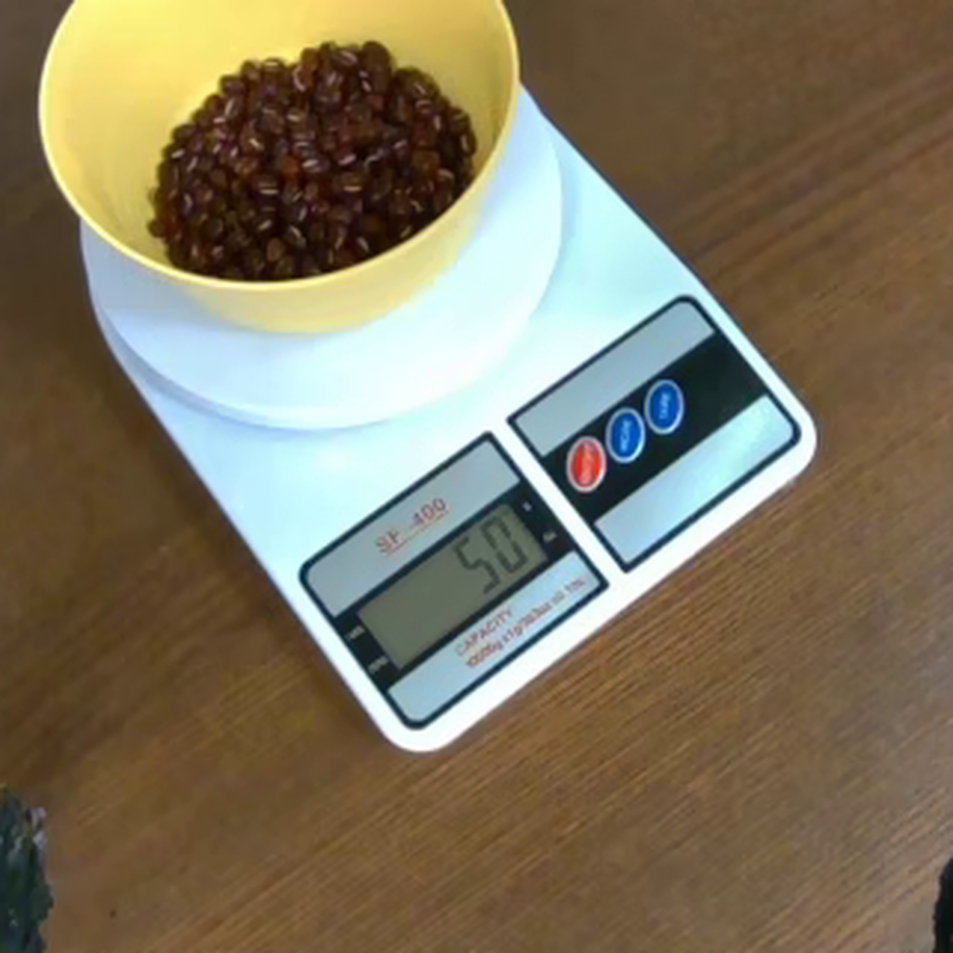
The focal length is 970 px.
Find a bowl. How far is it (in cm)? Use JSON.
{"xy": [298, 298], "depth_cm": 22.7}
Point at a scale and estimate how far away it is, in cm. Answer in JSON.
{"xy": [746, 473], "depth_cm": 27.9}
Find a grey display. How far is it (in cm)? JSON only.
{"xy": [458, 580], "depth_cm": 26.9}
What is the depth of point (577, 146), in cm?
33.0
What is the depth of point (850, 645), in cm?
28.0
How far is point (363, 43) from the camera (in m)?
0.281
